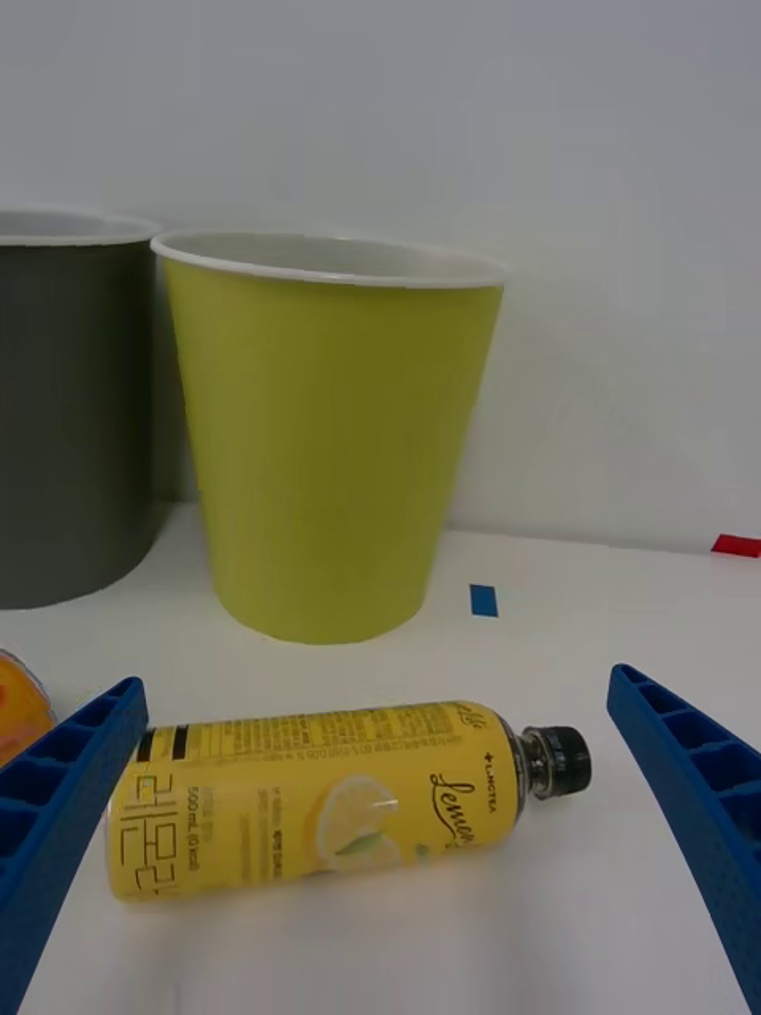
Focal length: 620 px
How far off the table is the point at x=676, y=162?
30.2 cm

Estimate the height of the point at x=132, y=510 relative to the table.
4.8 cm

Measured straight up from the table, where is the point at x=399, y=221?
24.7 cm

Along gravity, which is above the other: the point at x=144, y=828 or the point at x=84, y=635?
the point at x=144, y=828

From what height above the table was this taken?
26.8 cm

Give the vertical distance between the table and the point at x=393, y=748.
6.4 cm

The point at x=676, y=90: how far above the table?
34.2 cm

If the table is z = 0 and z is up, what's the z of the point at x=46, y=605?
0.0 cm

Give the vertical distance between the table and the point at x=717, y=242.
25.6 cm

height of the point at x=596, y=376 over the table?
15.0 cm

